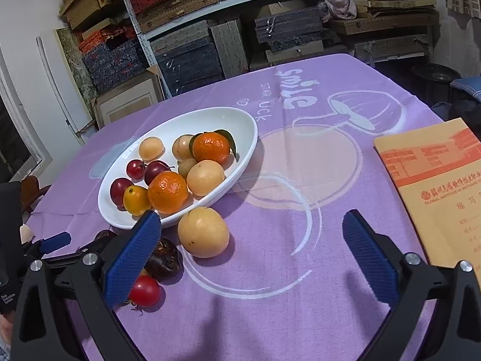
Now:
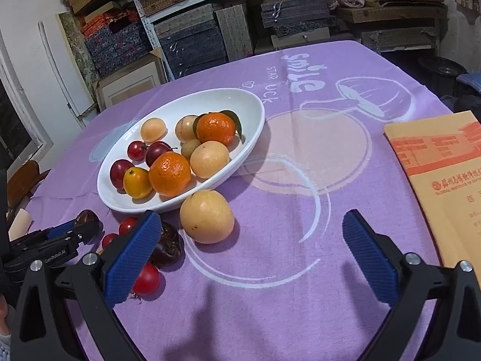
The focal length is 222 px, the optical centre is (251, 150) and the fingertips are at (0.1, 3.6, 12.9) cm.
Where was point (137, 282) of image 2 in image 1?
[138, 292]
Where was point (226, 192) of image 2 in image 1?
[221, 209]
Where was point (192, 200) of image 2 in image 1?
[189, 217]
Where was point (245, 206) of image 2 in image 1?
[240, 221]
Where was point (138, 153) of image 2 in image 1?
[137, 172]
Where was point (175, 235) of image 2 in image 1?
[174, 250]
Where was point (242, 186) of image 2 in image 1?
[236, 203]
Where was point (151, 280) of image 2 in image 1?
[152, 292]
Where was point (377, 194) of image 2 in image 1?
[367, 208]
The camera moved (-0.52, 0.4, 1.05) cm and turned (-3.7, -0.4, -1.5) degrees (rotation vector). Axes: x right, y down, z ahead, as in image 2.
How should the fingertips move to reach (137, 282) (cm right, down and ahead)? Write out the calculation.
Same point in image 1: (138, 292)
Lens distortion: too large to triangulate
Estimated depth ≈ 13.9 cm
Right of the camera ≈ -9.3 cm
Down from the camera ≈ 10.7 cm
Offset = (right, down, depth) − fingertips = (-9.3, 10.7, 13.9) − (0.1, 3.6, 12.9) = (-9.4, 7.1, 1.0) cm
Would the fingertips close on that exact spot? no
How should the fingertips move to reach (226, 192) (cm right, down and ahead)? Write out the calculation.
Same point in image 1: (221, 209)
Lens distortion: small
Corrected for the turn = (221, 209) rotated by (3.7, 0.4, 1.5) degrees = (222, 193)
Shift in x = 222 − 226 = -4 px, too small to triangulate
Estimated depth ≈ 23.2 cm
Right of the camera = (x − centre x) × depth ÷ focal length = (226 − 251) × 23.2 ÷ 222 = -2.6 cm
Down from the camera = (y − centre y) × depth ÷ focal length = (192 − 150) × 23.2 ÷ 222 = 4.4 cm
Offset = (right, down, depth) − fingertips = (-2.6, 4.4, 23.2) − (0.1, 3.6, 12.9) = (-2.7, 0.8, 10.3) cm
Would the fingertips close on that exact spot? no
